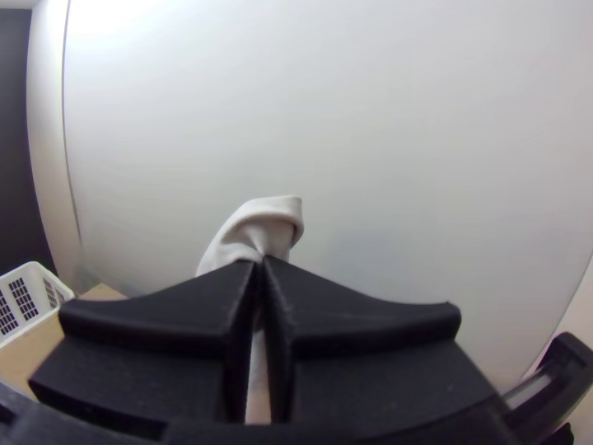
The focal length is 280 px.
1. Tell me: the surface at (96,259) or the surface at (249,179), which is nearer the camera?
The surface at (249,179).
2. Tell me: the surface at (116,244) or the surface at (255,138), which is nearer the camera?
The surface at (255,138).
3. Now find how far the surface at (96,259) is from the surface at (338,148). A rough figure will do.
1125 mm.
4. Camera-to-surface at (290,183) range? A rough figure will do.
628 mm.
5. Report the depth value at the surface at (259,77). A rough figure will do.
557 mm.
6. Under 400 mm from the camera, the surface at (338,148)? Yes or no?
No.
7. Estimate, in the real 3D scene, the distance from the surface at (255,138) to the surface at (290,183). A rough figure will do.
129 mm.
